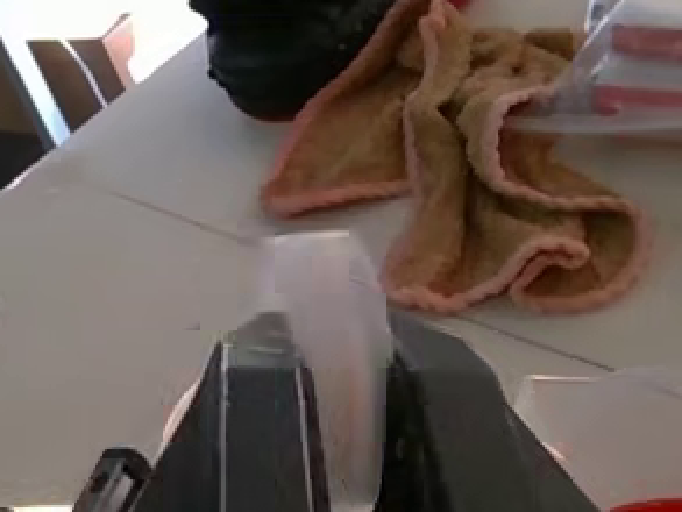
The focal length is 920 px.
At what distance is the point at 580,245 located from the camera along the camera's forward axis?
43.3 centimetres

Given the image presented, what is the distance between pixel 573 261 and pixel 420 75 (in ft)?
0.729

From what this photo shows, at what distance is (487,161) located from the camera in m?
0.478

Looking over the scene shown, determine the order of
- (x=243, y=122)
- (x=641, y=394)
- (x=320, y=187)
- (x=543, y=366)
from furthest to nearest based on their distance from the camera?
(x=243, y=122) > (x=320, y=187) > (x=543, y=366) > (x=641, y=394)

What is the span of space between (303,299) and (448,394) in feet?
0.057

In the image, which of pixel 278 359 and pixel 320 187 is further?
pixel 320 187

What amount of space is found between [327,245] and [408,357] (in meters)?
0.017

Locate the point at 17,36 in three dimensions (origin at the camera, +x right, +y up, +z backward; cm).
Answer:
(-52.2, 35.9, -143.4)

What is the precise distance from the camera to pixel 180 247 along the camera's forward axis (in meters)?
0.565

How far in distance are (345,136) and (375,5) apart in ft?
0.318

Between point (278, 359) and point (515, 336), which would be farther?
point (515, 336)

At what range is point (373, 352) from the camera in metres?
0.084

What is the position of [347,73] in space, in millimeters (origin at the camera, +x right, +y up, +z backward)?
(3, 120, -615)

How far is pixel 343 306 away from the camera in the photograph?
0.087 metres

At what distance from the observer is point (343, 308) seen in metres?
0.087

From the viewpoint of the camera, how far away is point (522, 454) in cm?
7.2

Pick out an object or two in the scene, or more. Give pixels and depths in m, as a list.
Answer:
- towel [464,150]: 0.520 m

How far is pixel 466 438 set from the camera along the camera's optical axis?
73mm
